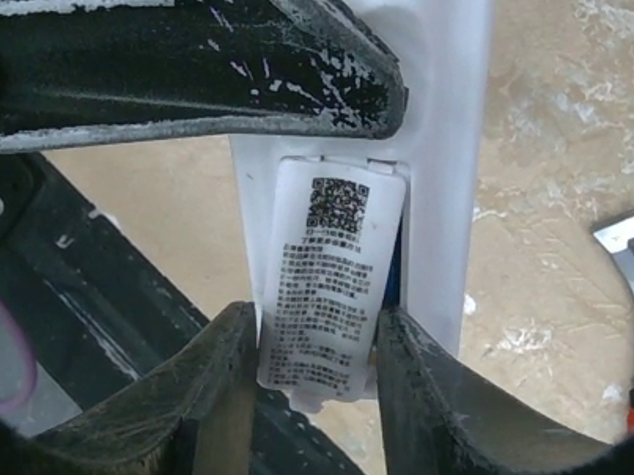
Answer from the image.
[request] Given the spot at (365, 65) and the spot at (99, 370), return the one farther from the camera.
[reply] The spot at (99, 370).
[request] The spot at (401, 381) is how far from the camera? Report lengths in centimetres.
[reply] 10.0 cm.
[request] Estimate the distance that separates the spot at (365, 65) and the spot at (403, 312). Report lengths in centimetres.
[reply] 5.0 cm.
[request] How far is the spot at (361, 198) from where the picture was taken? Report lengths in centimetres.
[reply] 12.5 cm.
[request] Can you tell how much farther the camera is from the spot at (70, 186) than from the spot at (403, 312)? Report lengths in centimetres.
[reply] 26.7 cm.
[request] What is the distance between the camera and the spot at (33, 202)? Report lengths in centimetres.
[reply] 40.9 cm.
